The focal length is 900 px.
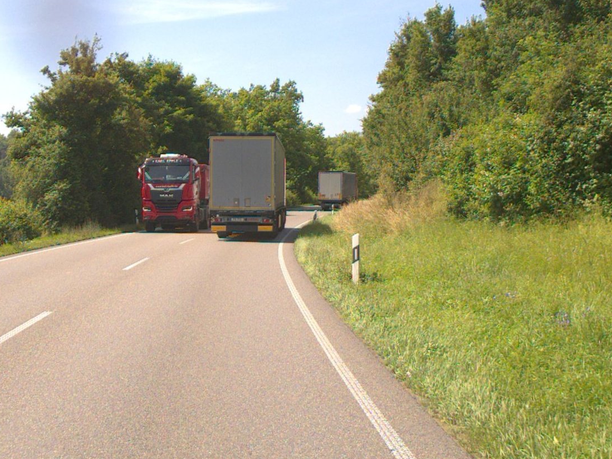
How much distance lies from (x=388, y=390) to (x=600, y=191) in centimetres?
1456

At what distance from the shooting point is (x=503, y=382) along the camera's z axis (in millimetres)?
6897

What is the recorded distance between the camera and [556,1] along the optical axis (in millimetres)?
36366

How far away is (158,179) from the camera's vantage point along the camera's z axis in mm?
42748

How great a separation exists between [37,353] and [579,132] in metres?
14.9

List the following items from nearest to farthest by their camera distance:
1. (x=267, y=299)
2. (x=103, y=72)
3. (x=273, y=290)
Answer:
(x=267, y=299)
(x=273, y=290)
(x=103, y=72)

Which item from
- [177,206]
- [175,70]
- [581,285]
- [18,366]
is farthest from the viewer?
[175,70]

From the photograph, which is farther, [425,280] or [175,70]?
[175,70]

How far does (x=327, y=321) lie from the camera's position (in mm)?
11937

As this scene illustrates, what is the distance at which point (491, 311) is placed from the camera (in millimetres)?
11825

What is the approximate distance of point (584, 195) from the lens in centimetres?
2139

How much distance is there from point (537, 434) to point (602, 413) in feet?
3.01

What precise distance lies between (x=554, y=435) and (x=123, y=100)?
138ft

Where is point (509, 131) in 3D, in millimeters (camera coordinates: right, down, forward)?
(5036, -2337, 22900)

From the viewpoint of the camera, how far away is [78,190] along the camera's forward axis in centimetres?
4269

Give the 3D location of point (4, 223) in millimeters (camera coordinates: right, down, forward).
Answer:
(-10774, -206, 31439)

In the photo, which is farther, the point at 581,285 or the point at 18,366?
the point at 581,285

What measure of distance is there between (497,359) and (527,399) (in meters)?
1.24

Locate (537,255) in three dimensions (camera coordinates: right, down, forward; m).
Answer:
(3.91, 0.41, 15.70)

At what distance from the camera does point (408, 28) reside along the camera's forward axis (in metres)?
72.7

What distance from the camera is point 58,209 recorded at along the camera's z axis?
135 ft

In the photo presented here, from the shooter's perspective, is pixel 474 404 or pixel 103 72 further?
pixel 103 72

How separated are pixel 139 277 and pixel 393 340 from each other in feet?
31.0
